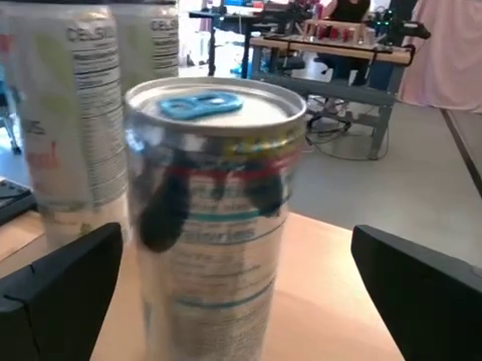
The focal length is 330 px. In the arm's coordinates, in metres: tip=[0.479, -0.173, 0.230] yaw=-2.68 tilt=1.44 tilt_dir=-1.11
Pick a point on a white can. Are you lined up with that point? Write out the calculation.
White can: pixel (64, 58)
Going straight down, the gripper lands at: (246, 235)
Offset right in the picture ≈ -0.079 m
Offset up in the picture ≈ 0.067 m
Picture right, in the arm's axes = (cos(yaw), sin(yaw)) = (cos(-2.68), sin(-2.68)) = (-0.895, -0.445)
Picture up, in the arm's axes = (-sin(yaw), cos(yaw)) = (0.445, -0.895)
Move = offset right × picture right + offset up × picture up = -0.079 × (-0.895, -0.445) + 0.067 × (0.445, -0.895) = (0.101, -0.025) m
Target = tip + move = (0.479, -0.173) + (0.101, -0.025) = (0.580, -0.198) m
Length of the move = √(0.101² + (-0.025)²) = 0.104 m
Lined up (within 0.02 m)? 0.104 ≥ 0.02, so no
